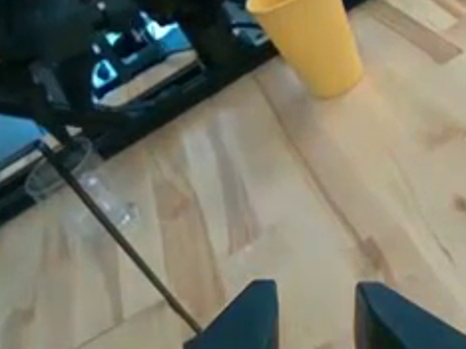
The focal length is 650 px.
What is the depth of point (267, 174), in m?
0.57
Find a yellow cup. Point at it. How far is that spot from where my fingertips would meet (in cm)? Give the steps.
Where the fingertips would meet: at (333, 309), depth ≈ 10.9 cm
Yellow cup: at (293, 2), depth ≈ 54.4 cm
Ahead = object depth − fingertip depth = 54.4 − 10.9 = 43.5 cm
Right of the fingertips ≈ 0.9 cm
Down from the fingertips ≈ -18.1 cm
Total distance = √(ahead² + right² + down²) = √(43.5² + 0.9² + (-18.1)²) = 47.1 cm
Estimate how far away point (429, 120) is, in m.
0.51
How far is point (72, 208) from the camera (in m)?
0.70
